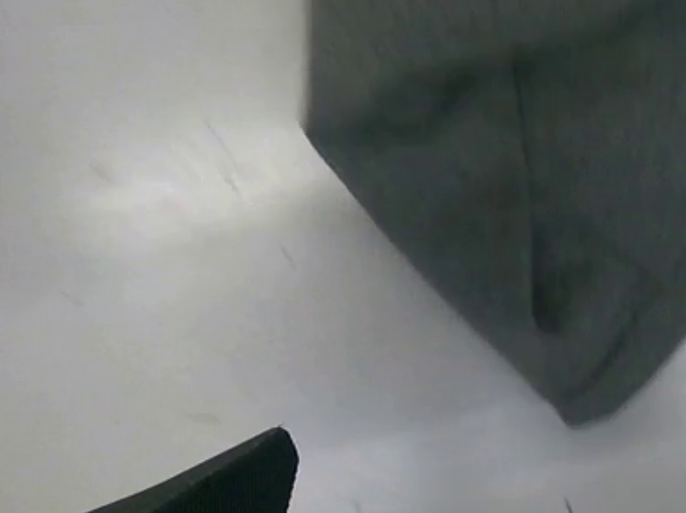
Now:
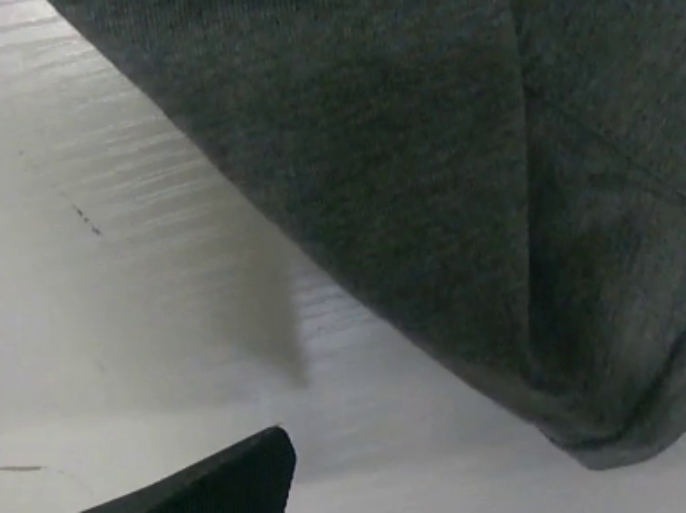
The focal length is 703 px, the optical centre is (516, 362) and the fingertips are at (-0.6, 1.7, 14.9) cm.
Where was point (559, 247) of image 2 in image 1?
[548, 272]
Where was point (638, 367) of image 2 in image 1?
[596, 348]
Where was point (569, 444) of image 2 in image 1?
[552, 395]
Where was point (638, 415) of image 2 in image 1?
[597, 378]
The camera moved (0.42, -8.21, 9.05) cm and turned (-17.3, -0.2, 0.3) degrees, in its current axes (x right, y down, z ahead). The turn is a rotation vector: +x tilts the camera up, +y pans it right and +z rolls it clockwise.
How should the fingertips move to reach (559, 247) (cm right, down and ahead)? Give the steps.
Same point in image 1: (548, 272)
Lens distortion: small
Corrected for the turn = (548, 272) rotated by (17.3, 0.2, -0.3) degrees = (552, 40)
Parallax in y = 40 − 247 = -207 px
Pixels from centre = 40 − 362 = -322 px
Depth = (focal length × move down − pixels from centre × move ahead) ÷ parallax = (703 × (-8.21) − (-322) × 9.05) ÷ (-207) = (-5771.63 − (-2914.1)) ÷ (-207) = -2857.53 ÷ (-207) = 13.8 cm
Right of the camera = (x − centre x) × depth ÷ focal length = (559 − 516) × 13.8 ÷ 703 = 0.8 cm
Down from the camera = (y − centre y) × depth ÷ focal length = (247 − 362) × 13.8 ÷ 703 = -2.3 cm
From the fingertips = (right, down, depth) − fingertips = (0.8, -2.3, 13.8) − (-0.6, 1.7, 14.9) = (1.4, -4.0, -1.1) cm
Would closing now pinch that exact spot? no
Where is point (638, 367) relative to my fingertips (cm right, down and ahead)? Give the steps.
Same point in image 1: (596, 348)
Lens distortion: small
Corrected for the turn = (596, 348) rotated by (17.3, 0.2, -0.3) degrees = (602, 127)
Parallax in y = 127 − 367 = -240 px
Pixels from centre = 127 − 362 = -235 px
Depth = (focal length × move down − pixels from centre × move ahead) ÷ parallax = (703 × (-8.21) − (-235) × 9.05) ÷ (-240) = (-5771.63 − (-2126.75)) ÷ (-240) = -3644.88 ÷ (-240) = 15.2 cm
Right of the camera = (x − centre x) × depth ÷ focal length = (638 − 516) × 15.2 ÷ 703 = 2.6 cm
Down from the camera = (y − centre y) × depth ÷ focal length = (367 − 362) × 15.2 ÷ 703 = 0.1 cm
From the fingertips = (right, down, depth) − fingertips = (2.6, 0.1, 15.2) − (-0.6, 1.7, 14.9) = (3.2, -1.6, 0.3) cm
Would closing now pinch that exact spot? maybe
